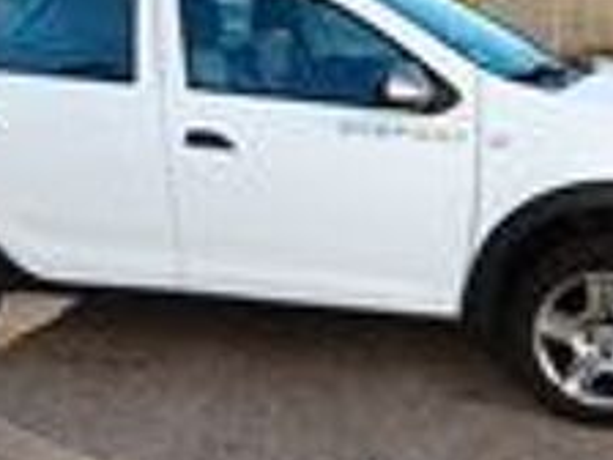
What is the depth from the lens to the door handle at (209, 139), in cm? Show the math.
Edges: (183, 136), (233, 142)
True size parallel to the image plane: about 16.8 cm
Size in the image = sqrt((233 - 183)^2 + (142 - 136)^2) = 50 px
Focal length: about 1060 px
Distance = focal length * true size / size in the image = 1060 * 16.8 / 50 = 356.2 cm
